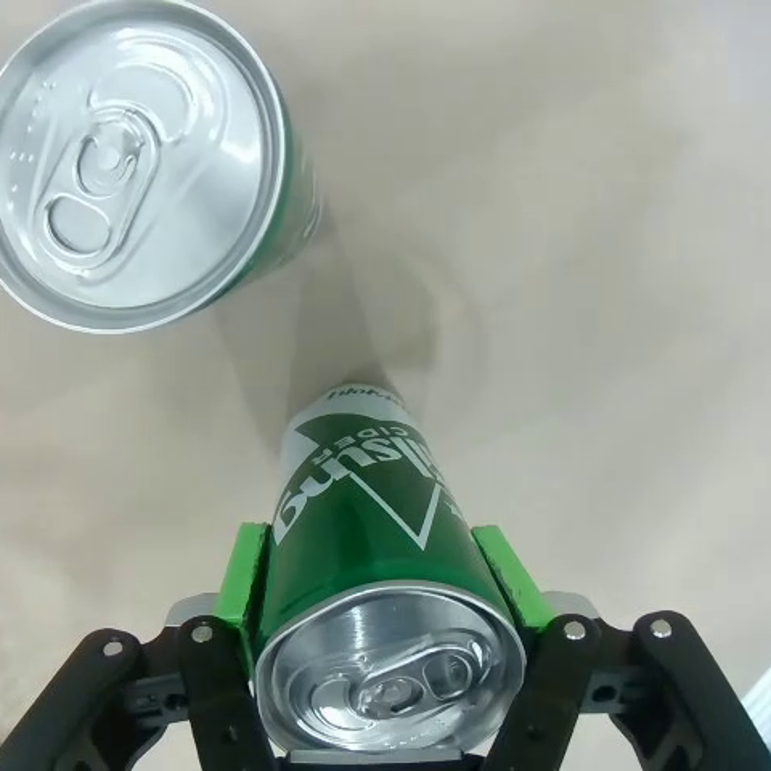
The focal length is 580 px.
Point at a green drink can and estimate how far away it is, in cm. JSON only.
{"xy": [391, 649], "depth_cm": 9.7}
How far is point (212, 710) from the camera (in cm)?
8.1
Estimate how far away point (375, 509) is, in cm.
11.9
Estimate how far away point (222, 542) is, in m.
0.239
